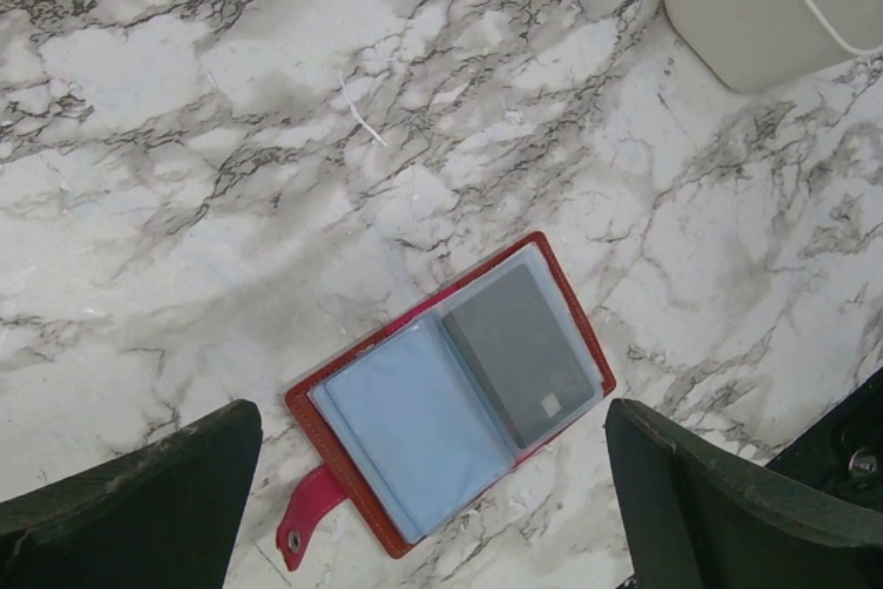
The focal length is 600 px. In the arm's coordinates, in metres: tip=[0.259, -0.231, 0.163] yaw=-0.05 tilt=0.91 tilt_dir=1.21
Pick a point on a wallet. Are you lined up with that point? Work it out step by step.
Wallet: at (449, 395)
Going straight down, the gripper lands at: (335, 370)
Gap right in the image ≈ 0.057 m
Gap up in the image ≈ -0.014 m
Image right, in the arm's axes = (cos(yaw), sin(yaw)) = (cos(-0.05), sin(-0.05)) = (0.999, -0.050)
Image up, in the arm's axes = (-sin(yaw), cos(yaw)) = (0.050, 0.999)
Move = gap right · image right + gap up · image up = 0.057 · (0.999, -0.050) + (-0.014) · (0.050, 0.999) = (0.056, -0.017) m
Goal = tip + move = (0.259, -0.231) + (0.056, -0.017) = (0.315, -0.248) m
Distance to move = √(0.056² + (-0.017)²) = 0.059 m
Lined up (within 0.02 m)? 0.059 ≥ 0.02, so no
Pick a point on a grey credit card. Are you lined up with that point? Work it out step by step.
Grey credit card: at (501, 326)
Going straight down, the gripper lands at: (335, 370)
Gap right in the image ≈ 0.084 m
Gap up in the image ≈ 0.020 m
Image right, in the arm's axes = (cos(yaw), sin(yaw)) = (cos(-0.05), sin(-0.05)) = (0.999, -0.050)
Image up, in the arm's axes = (-sin(yaw), cos(yaw)) = (0.050, 0.999)
Move = gap right · image right + gap up · image up = 0.084 · (0.999, -0.050) + 0.020 · (0.050, 0.999) = (0.085, 0.016) m
Goal = tip + move = (0.259, -0.231) + (0.085, 0.016) = (0.344, -0.215) m
Distance to move = √(0.085² + 0.016²) = 0.086 m
Lined up (within 0.02 m)? 0.086 ≥ 0.02, so no
